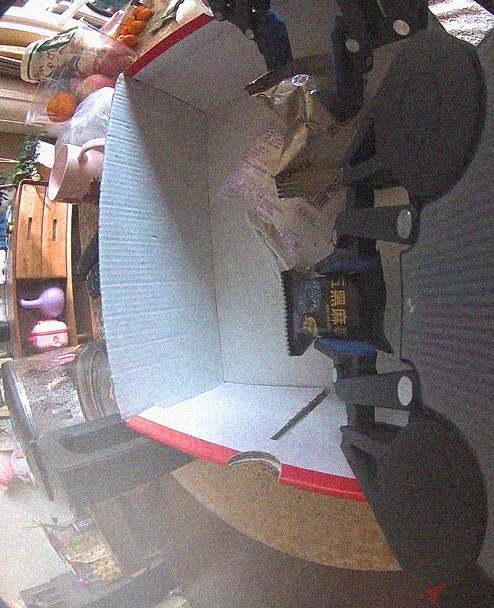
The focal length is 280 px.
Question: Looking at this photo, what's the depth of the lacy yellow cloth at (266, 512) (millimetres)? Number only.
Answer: 247

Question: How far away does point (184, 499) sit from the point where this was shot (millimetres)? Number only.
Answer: 1144

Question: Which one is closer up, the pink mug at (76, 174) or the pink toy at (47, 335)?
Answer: pink mug

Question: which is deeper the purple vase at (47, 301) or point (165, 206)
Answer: purple vase at (47, 301)

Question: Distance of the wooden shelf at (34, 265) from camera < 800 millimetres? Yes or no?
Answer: No

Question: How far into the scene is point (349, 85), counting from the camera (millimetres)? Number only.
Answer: 107

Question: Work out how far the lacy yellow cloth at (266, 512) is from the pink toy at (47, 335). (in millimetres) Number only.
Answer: 1385

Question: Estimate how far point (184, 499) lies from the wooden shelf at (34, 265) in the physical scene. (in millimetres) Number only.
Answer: 1372

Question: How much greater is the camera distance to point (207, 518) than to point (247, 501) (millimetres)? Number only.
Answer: 828

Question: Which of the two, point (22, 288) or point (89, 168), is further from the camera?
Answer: point (22, 288)

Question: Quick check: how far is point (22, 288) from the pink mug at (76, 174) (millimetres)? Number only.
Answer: 1246

